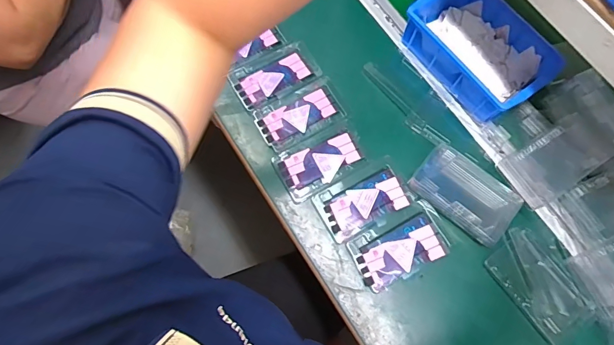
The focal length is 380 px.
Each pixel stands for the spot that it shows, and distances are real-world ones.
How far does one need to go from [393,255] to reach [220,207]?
0.767m

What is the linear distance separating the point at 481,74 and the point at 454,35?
0.072 metres

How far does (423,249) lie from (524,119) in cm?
24.7

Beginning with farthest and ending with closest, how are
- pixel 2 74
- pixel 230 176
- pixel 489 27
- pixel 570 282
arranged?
pixel 230 176 → pixel 2 74 → pixel 489 27 → pixel 570 282

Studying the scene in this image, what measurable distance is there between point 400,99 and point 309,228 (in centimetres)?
23.8

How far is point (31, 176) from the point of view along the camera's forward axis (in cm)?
20.0

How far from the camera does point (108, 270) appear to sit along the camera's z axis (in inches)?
7.35

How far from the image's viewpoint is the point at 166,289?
211mm

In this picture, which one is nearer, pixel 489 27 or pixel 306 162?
pixel 306 162

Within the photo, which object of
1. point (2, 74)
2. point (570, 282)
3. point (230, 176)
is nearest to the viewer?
point (570, 282)

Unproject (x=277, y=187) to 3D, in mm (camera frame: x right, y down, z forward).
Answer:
(-40, 20, 524)

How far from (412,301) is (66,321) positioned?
16.56 inches

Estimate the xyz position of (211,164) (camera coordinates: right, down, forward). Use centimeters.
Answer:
(-27.4, -2.4, 109.2)

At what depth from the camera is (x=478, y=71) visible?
55.8 centimetres

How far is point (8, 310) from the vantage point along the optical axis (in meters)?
0.154

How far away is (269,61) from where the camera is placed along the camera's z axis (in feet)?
1.900

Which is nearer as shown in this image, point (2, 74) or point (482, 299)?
point (482, 299)

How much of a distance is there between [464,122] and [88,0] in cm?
68.7

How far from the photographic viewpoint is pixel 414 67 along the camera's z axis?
585mm

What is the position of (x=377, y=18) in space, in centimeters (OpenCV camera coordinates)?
(11.3, -25.0, 61.6)

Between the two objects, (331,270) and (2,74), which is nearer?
(331,270)

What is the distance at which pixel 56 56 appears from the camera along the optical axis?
674mm

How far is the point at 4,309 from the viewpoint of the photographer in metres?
0.154
